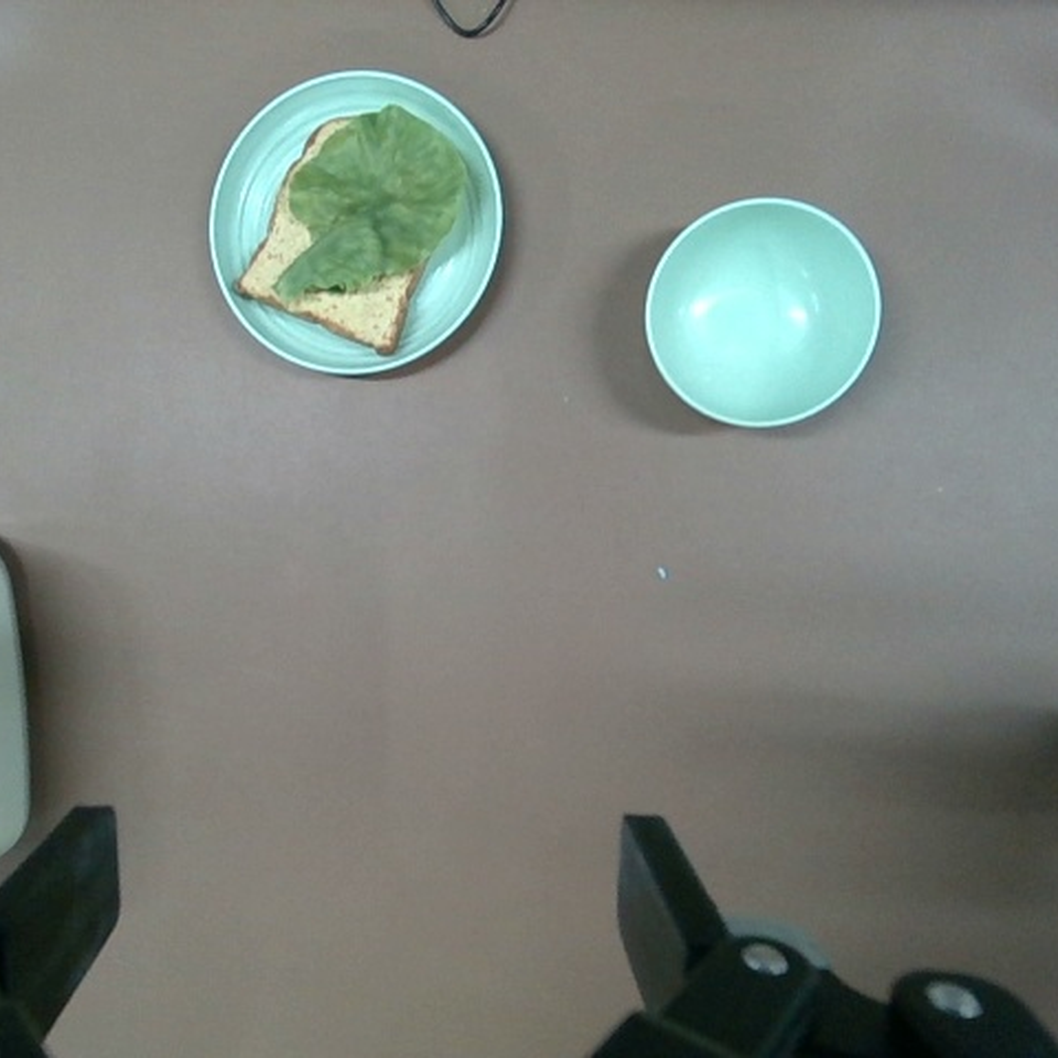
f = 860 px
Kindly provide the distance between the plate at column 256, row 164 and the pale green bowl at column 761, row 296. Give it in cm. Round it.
about 35 cm

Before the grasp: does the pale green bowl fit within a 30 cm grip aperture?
yep

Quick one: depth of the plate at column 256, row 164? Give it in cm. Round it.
about 58 cm

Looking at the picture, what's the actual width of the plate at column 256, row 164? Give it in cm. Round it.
about 20 cm

